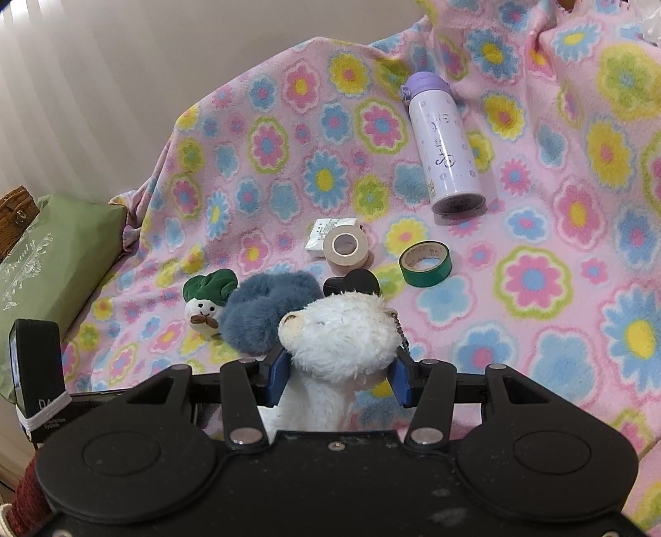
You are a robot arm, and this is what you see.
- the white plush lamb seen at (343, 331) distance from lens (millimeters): 118
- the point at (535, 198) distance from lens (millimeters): 268
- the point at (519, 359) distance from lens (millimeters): 171
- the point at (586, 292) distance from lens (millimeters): 176
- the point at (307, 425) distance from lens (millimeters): 116
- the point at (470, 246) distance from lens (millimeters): 279
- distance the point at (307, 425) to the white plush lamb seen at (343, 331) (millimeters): 43
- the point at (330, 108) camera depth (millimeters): 360
